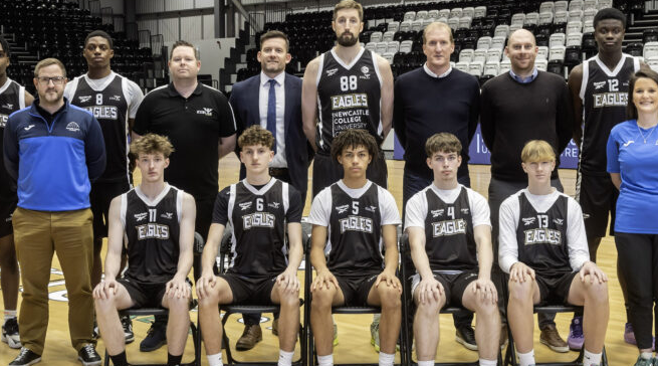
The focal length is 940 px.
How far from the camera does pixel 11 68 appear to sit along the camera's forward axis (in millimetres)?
25792

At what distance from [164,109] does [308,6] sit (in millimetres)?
22753

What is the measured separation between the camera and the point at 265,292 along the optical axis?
447cm

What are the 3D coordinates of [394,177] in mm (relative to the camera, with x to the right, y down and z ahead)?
(1032, -88, 14856)

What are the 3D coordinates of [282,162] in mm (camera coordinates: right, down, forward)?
(-269, -120, 5483)

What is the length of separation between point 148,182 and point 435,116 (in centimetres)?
157

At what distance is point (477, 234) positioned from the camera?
4.44 meters

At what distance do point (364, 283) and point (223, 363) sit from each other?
35.5 inches

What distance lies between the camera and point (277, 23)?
2792cm

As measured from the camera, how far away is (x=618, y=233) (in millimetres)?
4608

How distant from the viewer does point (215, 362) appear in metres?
4.37

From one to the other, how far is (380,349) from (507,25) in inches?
689

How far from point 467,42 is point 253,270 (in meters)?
16.7

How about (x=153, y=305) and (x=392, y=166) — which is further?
(x=392, y=166)

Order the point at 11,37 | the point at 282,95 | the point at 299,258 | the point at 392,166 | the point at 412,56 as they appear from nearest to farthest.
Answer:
the point at 299,258 < the point at 282,95 < the point at 392,166 < the point at 412,56 < the point at 11,37

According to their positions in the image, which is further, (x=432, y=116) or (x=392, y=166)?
(x=392, y=166)

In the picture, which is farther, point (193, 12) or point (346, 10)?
point (193, 12)

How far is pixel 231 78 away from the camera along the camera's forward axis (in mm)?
26993

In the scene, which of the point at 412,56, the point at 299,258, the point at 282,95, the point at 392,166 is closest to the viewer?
the point at 299,258

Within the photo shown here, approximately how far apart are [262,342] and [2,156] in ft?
5.90

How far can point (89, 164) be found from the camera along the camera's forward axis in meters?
5.09

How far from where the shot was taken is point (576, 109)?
5.25 metres

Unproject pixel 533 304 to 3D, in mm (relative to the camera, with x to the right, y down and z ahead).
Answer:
(945, 558, 4334)
